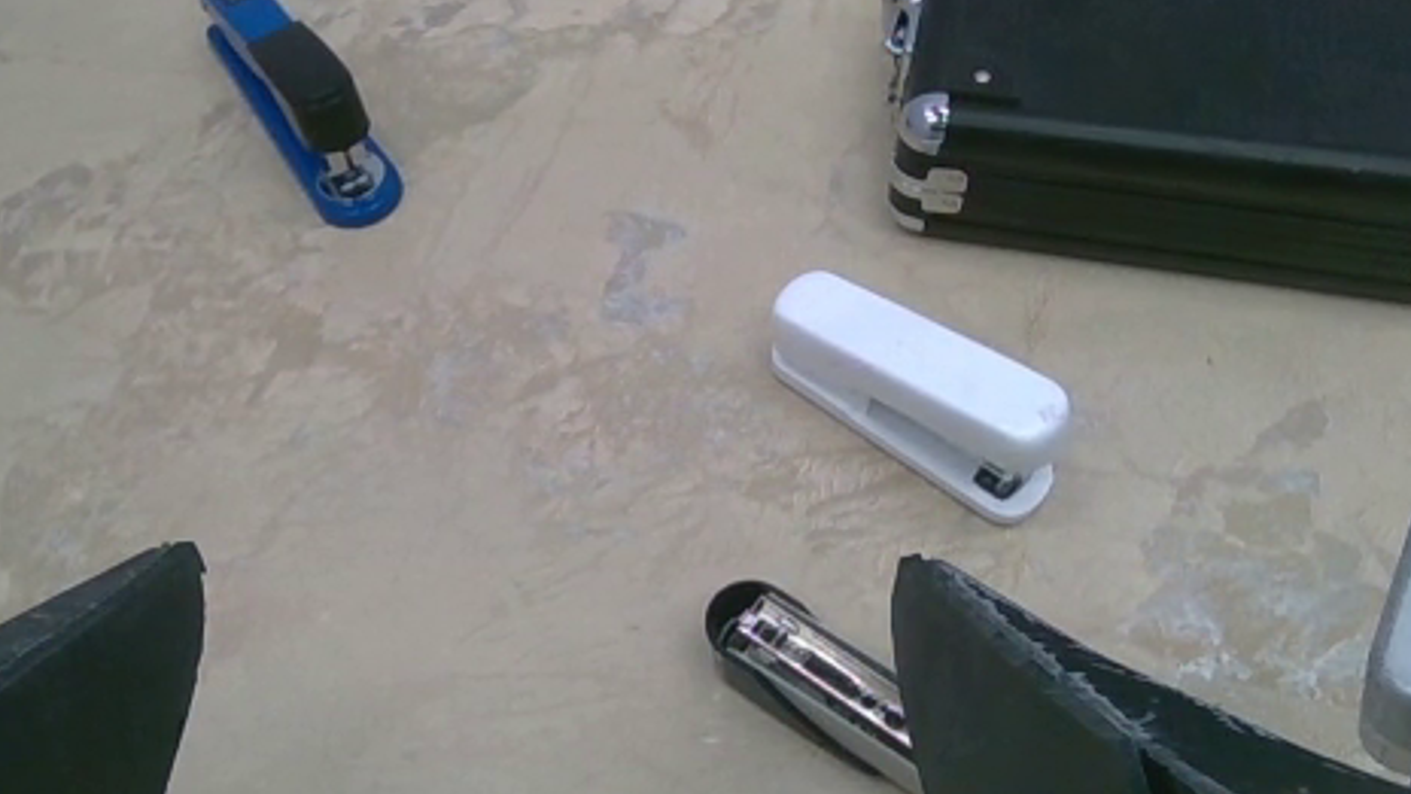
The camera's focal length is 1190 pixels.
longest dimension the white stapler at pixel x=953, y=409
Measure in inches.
4.0 inches
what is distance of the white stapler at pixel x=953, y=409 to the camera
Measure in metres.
0.363 metres
